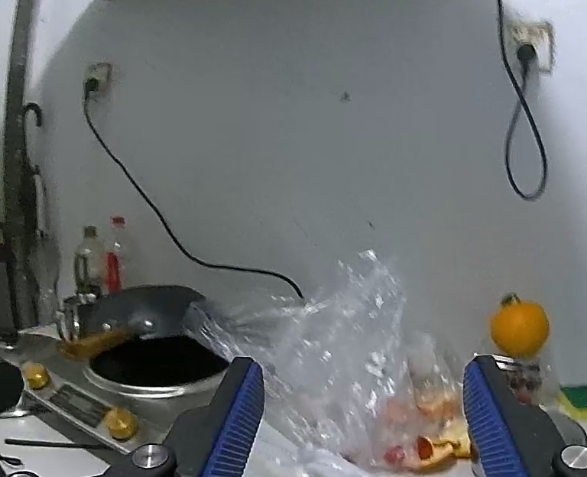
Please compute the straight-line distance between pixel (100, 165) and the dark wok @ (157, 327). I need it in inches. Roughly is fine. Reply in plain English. The segment joining pixel (100, 165) and the dark wok @ (157, 327) has a length of 22 in.
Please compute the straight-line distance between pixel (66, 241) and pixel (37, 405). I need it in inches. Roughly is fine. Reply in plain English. The segment joining pixel (66, 241) and pixel (37, 405) has a length of 24 in.
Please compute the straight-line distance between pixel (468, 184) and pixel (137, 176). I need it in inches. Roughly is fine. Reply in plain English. The segment joining pixel (468, 184) and pixel (137, 176) has a length of 29 in.
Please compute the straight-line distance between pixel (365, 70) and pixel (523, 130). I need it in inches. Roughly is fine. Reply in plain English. The segment joining pixel (365, 70) and pixel (523, 130) has a length of 12 in.
